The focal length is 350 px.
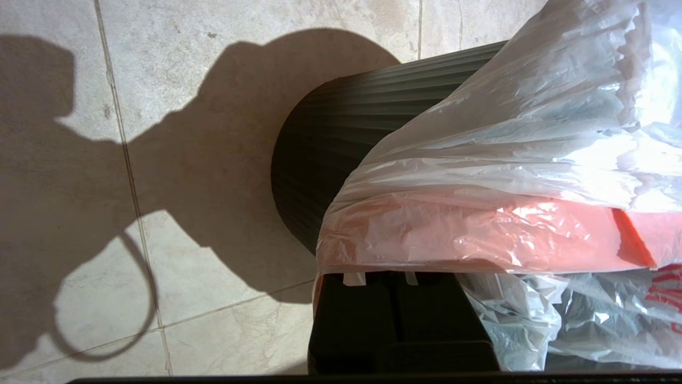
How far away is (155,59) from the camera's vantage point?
28.6cm

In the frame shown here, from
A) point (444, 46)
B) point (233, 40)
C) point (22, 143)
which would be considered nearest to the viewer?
point (22, 143)

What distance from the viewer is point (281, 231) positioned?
359 millimetres

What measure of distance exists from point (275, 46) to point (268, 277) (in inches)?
9.03

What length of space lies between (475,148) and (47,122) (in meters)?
0.31

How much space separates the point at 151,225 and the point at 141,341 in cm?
11.1

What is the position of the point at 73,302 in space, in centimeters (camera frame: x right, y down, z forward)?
(-22.0, 8.9, 28.4)

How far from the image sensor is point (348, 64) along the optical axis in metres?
0.35

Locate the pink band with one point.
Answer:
(453, 229)

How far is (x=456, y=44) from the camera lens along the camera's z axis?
0.40 meters

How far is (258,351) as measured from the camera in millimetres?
375

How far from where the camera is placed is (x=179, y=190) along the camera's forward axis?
305 mm

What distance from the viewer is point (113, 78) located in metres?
0.28

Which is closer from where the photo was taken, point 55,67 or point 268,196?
point 55,67

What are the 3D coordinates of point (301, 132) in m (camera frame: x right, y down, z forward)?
(-0.032, -0.053, 0.289)

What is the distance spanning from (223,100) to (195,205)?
9.9 cm

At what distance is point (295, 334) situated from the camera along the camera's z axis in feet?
1.29

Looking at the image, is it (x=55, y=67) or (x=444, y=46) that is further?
(x=444, y=46)
